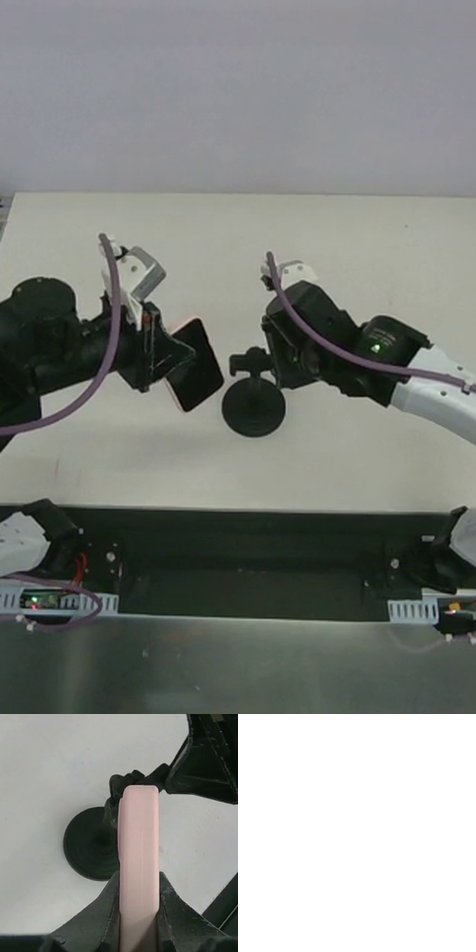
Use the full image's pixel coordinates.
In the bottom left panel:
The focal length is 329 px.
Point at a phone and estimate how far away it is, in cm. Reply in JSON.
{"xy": [140, 877], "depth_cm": 10.5}
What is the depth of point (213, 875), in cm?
51.6
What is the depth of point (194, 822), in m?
0.538
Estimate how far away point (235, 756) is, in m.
0.234
